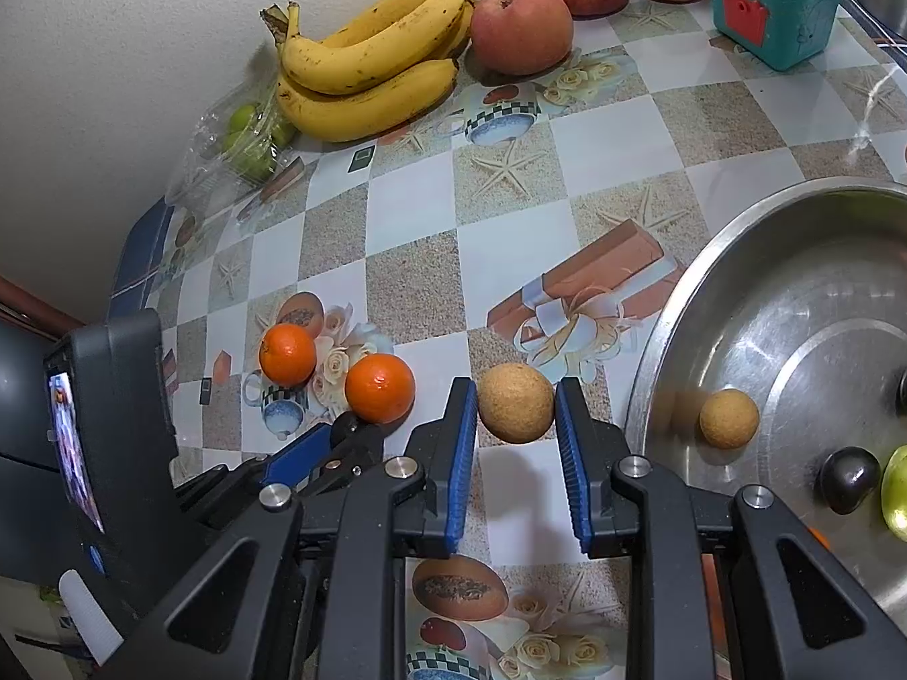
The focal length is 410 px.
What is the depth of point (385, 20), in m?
0.268
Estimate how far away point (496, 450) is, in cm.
18.8
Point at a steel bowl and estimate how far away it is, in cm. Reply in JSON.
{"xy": [809, 305], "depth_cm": 15.8}
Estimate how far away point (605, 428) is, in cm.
9.6
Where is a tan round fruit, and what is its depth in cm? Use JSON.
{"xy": [514, 393], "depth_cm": 11.9}
